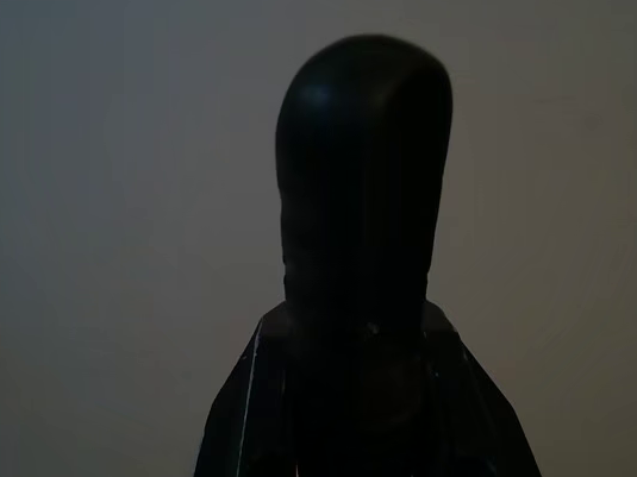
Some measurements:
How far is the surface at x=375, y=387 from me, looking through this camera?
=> Roughly 7.1cm from the viewpoint.
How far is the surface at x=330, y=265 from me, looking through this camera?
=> Roughly 6.5cm from the viewpoint.
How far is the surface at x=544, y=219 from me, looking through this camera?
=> Roughly 35.8cm from the viewpoint.
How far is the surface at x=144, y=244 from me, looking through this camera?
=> Roughly 39.5cm from the viewpoint.
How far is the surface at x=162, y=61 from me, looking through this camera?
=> Roughly 33.7cm from the viewpoint.
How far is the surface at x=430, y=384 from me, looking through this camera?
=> Roughly 7.4cm from the viewpoint.
